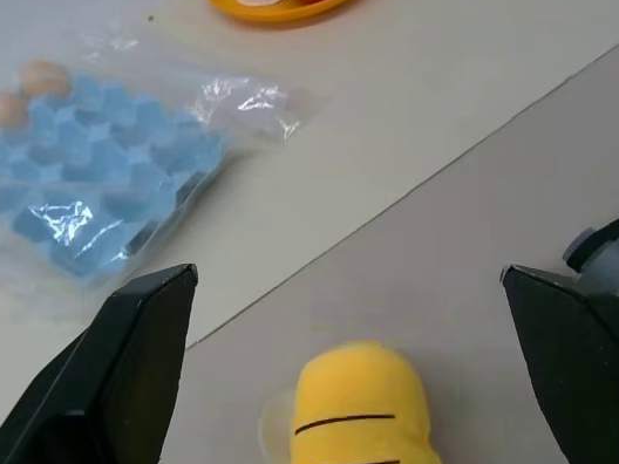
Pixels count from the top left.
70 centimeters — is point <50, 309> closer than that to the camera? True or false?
true

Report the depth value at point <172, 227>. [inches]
Close to 13.0 inches.

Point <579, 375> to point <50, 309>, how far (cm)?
Looks like 33.1 centimeters.

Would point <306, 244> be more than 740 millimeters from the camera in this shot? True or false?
false

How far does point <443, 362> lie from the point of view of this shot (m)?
About 0.241 meters from the camera.

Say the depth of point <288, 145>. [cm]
Point <288, 145> sits about 36.4 centimeters away.

